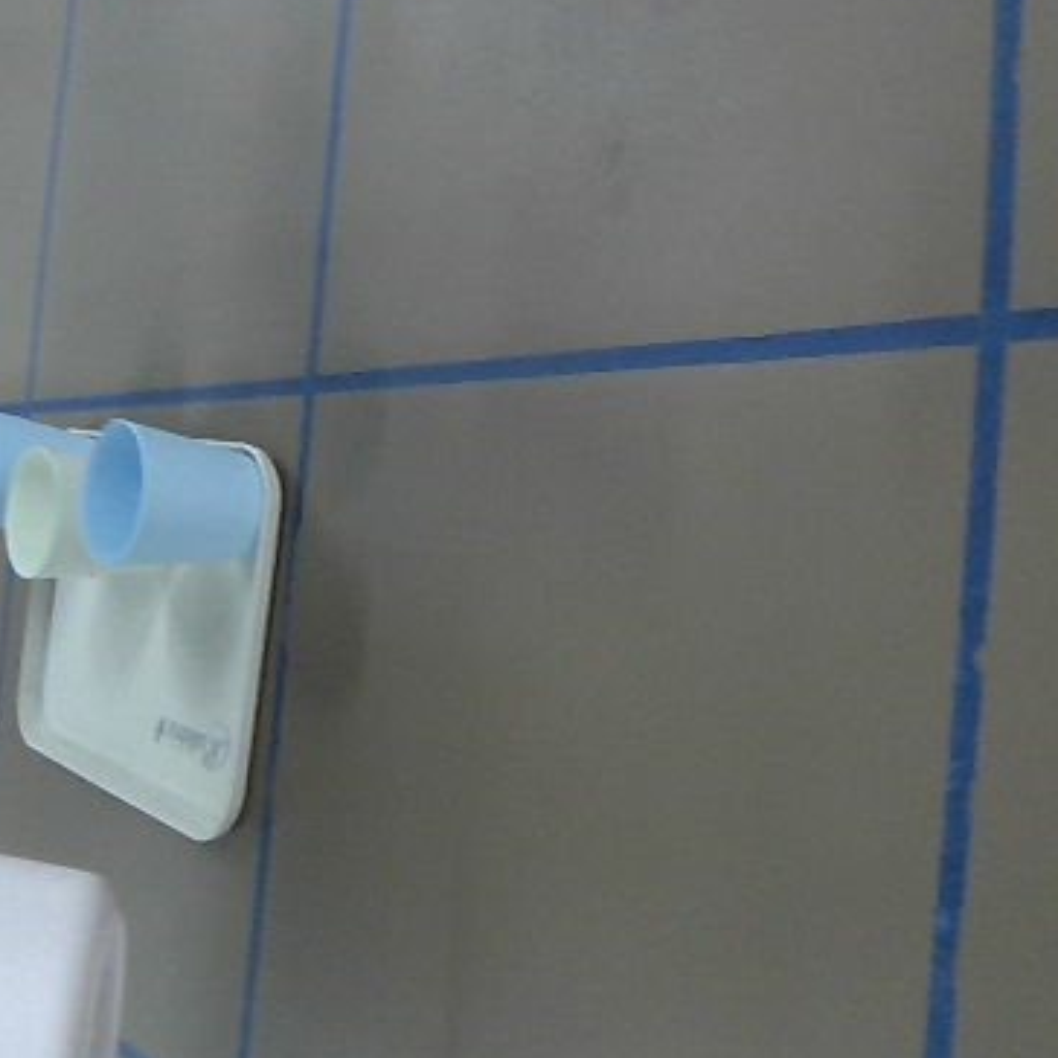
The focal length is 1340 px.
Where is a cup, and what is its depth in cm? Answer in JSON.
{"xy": [170, 498], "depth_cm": 67.9}
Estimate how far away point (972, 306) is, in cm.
43.0
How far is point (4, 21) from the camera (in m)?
1.167
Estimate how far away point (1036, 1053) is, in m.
0.389
